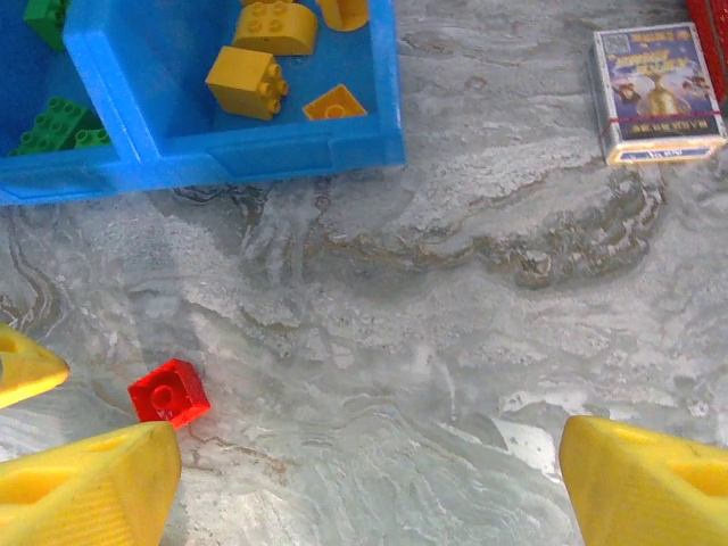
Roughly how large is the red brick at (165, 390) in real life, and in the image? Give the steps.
Real size ≈ 3.5 cm
Edges: (155, 369), (183, 425)
Size in the image = √((183 − 155)² + (425 − 369)²) = 63 px
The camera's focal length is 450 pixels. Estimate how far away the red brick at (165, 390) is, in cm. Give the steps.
Depth = focal length × real size / size in the image = 450 × 3.5 / 63 = 25.0 cm
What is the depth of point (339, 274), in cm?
27.7
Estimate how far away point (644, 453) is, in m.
0.073
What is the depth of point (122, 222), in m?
0.314
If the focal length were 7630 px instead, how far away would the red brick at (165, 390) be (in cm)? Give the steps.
Depth = focal length × real size / size in the image = 7630 × 3.5 / 63 = 423.9 cm
